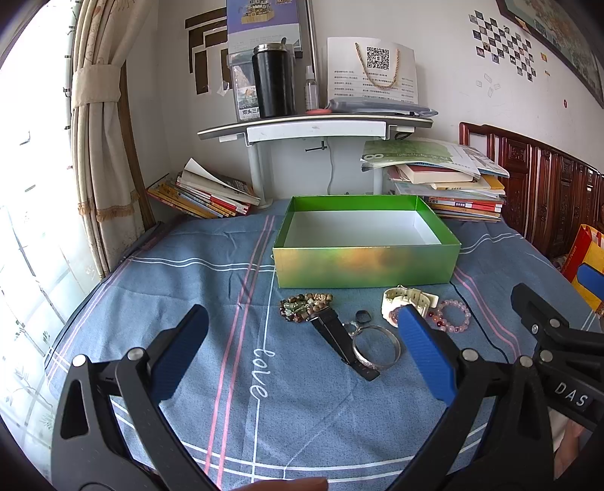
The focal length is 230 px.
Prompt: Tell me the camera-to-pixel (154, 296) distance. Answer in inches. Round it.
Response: Approx. 14 inches

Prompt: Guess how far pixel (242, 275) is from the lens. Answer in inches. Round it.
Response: Approx. 15 inches

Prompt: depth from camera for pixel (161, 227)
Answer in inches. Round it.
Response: Approx. 23 inches

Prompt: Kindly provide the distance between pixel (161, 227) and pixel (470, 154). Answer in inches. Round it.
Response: Approx. 34 inches

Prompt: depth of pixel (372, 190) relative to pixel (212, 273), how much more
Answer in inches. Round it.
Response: Approx. 13 inches

